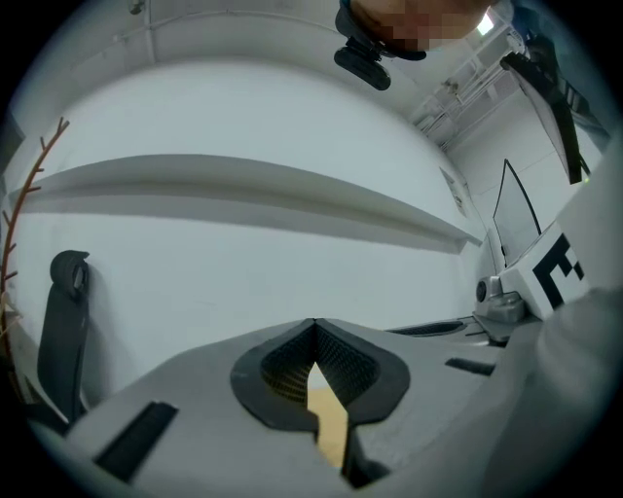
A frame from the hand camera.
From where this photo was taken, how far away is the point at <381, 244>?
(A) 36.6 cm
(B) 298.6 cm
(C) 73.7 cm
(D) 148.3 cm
C
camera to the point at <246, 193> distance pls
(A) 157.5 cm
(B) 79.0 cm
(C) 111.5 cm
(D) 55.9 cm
D
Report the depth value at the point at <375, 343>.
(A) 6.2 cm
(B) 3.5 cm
A
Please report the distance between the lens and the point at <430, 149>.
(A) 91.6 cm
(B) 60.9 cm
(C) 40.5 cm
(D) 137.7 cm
D
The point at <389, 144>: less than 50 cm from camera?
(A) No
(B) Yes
A
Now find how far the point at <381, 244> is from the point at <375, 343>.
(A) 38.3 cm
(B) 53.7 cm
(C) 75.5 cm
C
